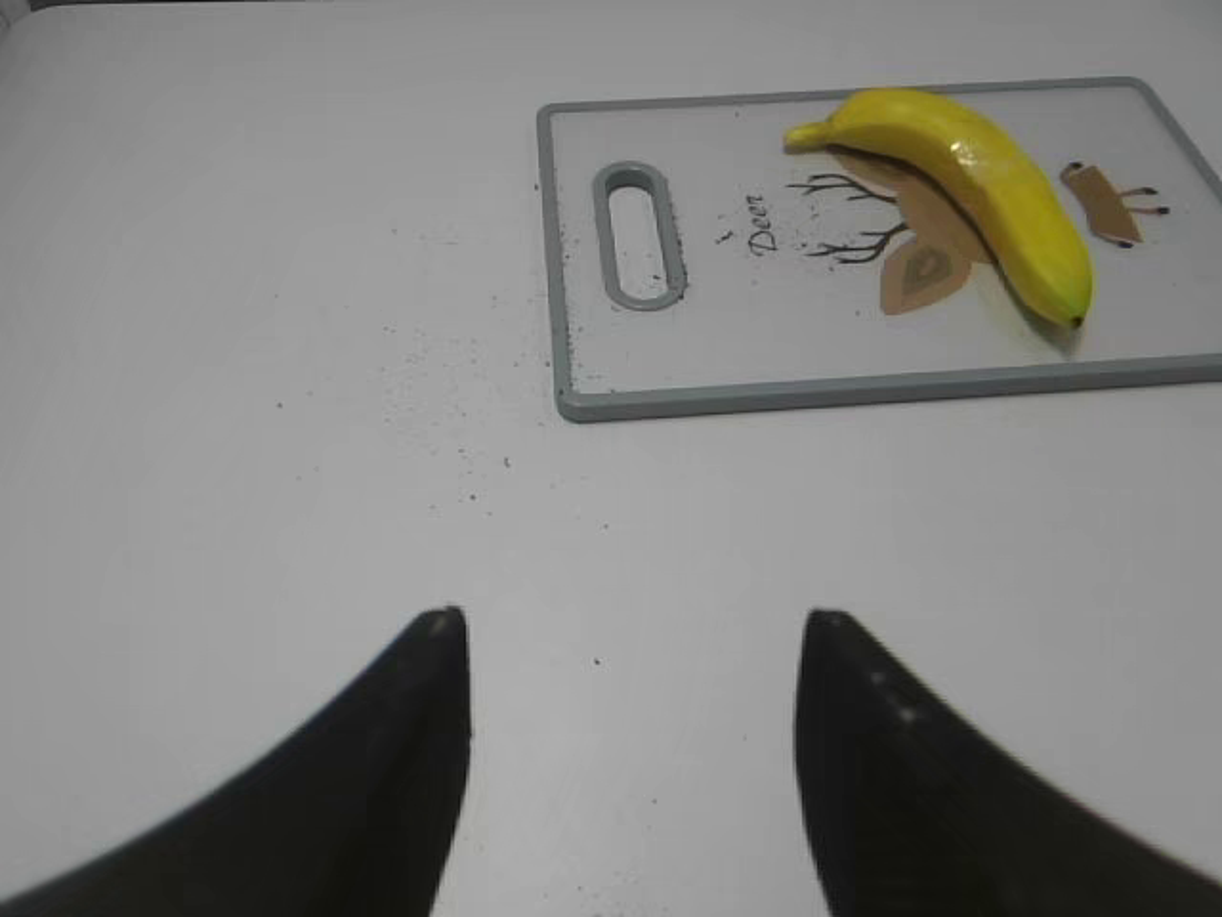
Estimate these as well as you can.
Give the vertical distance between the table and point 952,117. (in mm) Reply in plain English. It's 36 mm up.
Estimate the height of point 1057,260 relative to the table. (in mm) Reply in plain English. Its height is 31 mm.
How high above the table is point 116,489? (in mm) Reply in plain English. It's 0 mm up.
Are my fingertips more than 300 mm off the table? no
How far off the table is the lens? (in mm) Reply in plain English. The camera is at 330 mm.
